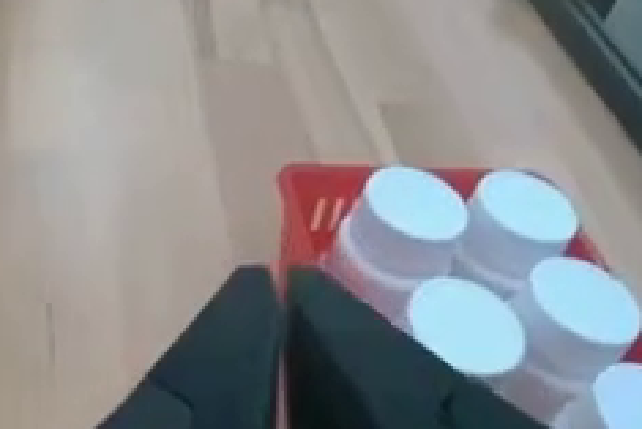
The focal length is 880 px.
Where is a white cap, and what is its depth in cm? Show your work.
Location: (463, 323)
Edges: (416, 289), (518, 363)
Size in the image = √((518 - 416)² + (363 - 289)²) = 126 px
True size ≈ 3.5 cm
Distance from the camera = focal length × true size / size in the image = 880 × 3.5 / 126 = 24.4 cm
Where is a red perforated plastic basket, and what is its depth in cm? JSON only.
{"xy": [318, 187], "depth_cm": 32.7}
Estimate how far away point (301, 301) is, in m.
0.097
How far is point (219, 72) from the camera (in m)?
0.462
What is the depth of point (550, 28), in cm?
56.8
